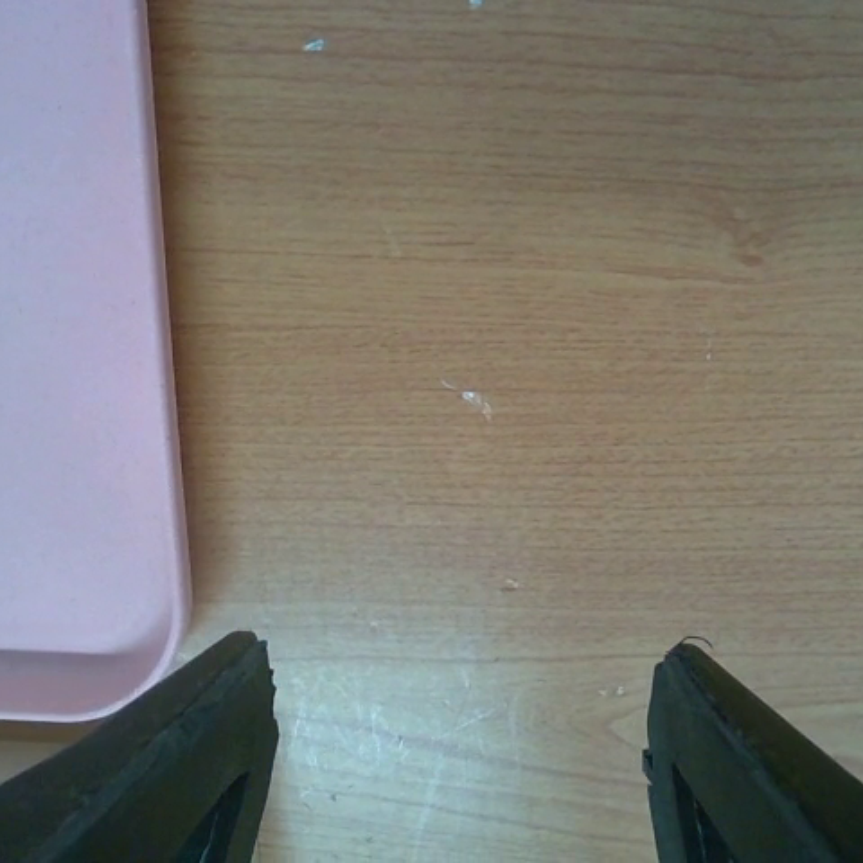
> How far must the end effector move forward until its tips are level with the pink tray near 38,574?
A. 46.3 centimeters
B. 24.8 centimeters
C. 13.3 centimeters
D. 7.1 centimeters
D
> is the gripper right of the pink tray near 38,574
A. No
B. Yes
B
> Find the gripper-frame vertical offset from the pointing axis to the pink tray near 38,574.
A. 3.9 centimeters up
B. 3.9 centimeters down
B
